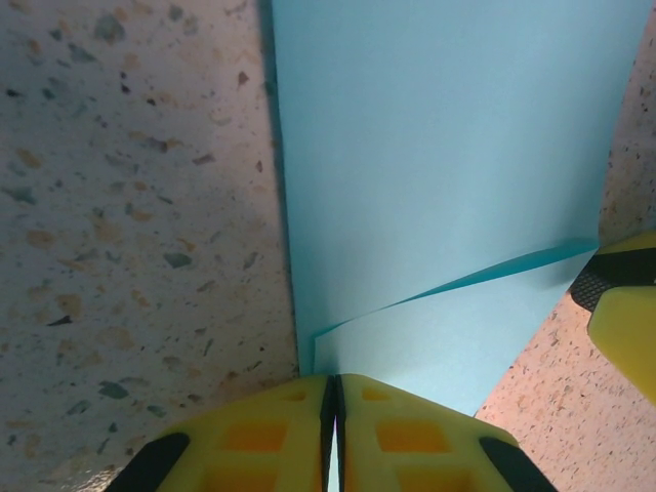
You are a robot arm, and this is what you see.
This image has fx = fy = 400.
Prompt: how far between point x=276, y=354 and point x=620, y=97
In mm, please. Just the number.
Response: 111

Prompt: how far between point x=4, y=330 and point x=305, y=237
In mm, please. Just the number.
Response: 50

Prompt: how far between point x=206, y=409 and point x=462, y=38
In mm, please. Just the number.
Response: 90

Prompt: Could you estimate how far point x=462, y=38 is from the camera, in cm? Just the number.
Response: 7.8

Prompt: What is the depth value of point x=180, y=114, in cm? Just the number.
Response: 6.1

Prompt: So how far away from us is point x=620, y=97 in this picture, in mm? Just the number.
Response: 105

